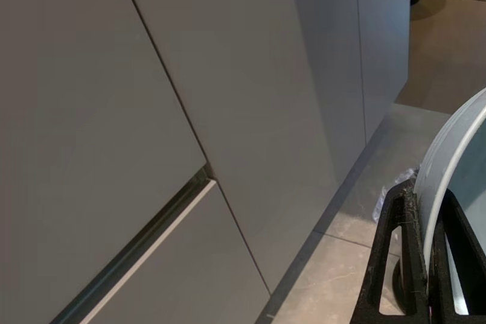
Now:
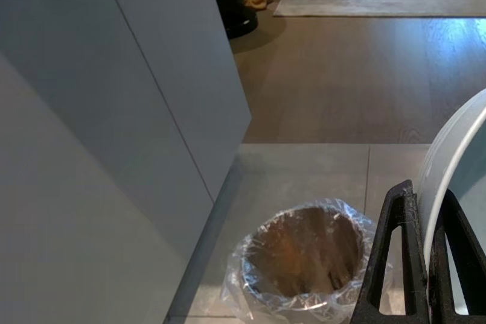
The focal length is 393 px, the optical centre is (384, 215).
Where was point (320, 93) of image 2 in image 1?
[468, 71]
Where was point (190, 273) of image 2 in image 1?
[332, 200]
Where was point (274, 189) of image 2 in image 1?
[414, 147]
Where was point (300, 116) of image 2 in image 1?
[447, 88]
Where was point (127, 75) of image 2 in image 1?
[345, 14]
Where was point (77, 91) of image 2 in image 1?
[317, 18]
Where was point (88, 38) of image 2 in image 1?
out of view
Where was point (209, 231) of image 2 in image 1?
[352, 170]
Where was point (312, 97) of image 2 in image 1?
[460, 73]
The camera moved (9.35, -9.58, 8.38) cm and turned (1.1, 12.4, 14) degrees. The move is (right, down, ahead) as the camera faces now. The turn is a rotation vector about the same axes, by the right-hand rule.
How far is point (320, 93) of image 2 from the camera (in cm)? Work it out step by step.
Match in image 1: (468, 71)
Lens distortion: small
Corrected for the turn = (468, 71) rotated by (-1.1, -12.4, -14) degrees = (347, 76)
Shift in x = 347 − 320 = 27 px
Pixels from centre = 347 − 384 = -37 px
Depth = (focal length × move right − pixels from centre × move ahead) ÷ shift = (393 × 9.35 − (-37) × 8.38) ÷ 27 = (3674.55 − (-310.06)) ÷ 27 = 3984.61 ÷ 27 = 147.6 cm
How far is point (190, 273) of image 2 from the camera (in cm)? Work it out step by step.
Match in image 1: (332, 200)
Lens distortion: small
Corrected for the turn = (332, 200) rotated by (-1.1, -12.4, -14) degrees = (241, 231)
Shift in x = 241 − 190 = 51 px
Pixels from centre = 241 − 384 = -143 px
Depth = (focal length × move right − pixels from centre × move ahead) ÷ shift = (393 × 9.35 − (-143) × 8.38) ÷ 51 = (3674.55 − (-1198.34)) ÷ 51 = 4872.89 ÷ 51 = 95.5 cm
